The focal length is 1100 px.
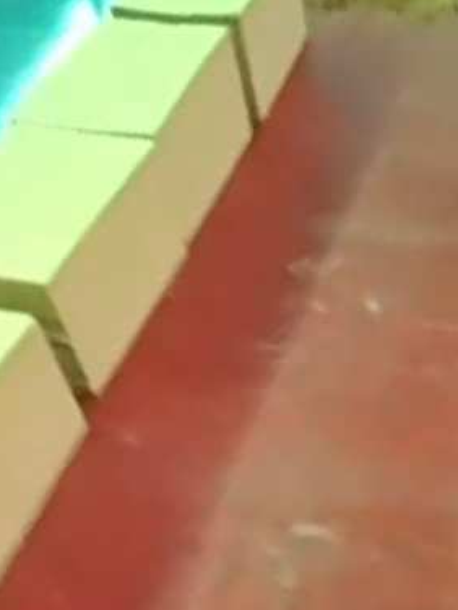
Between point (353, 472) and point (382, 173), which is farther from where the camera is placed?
point (382, 173)

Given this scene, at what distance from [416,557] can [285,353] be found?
0.595ft

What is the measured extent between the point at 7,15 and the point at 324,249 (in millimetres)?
548

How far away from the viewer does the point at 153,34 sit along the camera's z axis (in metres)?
0.883

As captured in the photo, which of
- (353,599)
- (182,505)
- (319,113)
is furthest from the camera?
(319,113)

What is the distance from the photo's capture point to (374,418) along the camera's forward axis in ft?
2.269

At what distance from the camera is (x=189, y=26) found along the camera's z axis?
0.889m

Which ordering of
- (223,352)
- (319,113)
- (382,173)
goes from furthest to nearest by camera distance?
1. (319,113)
2. (382,173)
3. (223,352)

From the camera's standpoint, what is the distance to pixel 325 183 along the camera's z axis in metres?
0.877

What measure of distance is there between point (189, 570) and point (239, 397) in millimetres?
137

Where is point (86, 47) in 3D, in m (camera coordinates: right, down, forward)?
(-0.109, -0.198, 0.873)

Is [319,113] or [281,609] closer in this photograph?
[281,609]

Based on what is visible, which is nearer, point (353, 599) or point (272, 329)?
point (353, 599)

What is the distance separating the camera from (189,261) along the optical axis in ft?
2.750

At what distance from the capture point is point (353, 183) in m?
0.869

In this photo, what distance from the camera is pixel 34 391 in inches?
25.93

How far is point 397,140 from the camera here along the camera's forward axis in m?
0.908

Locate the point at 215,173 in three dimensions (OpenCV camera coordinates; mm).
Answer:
(-10, -104, 880)

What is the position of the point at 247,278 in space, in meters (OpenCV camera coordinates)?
(0.015, -0.019, 0.814)

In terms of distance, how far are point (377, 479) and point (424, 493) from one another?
3.0 centimetres

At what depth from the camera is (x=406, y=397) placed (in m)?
0.700

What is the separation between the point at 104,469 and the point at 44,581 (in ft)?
0.274

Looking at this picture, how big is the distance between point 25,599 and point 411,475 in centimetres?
23.6
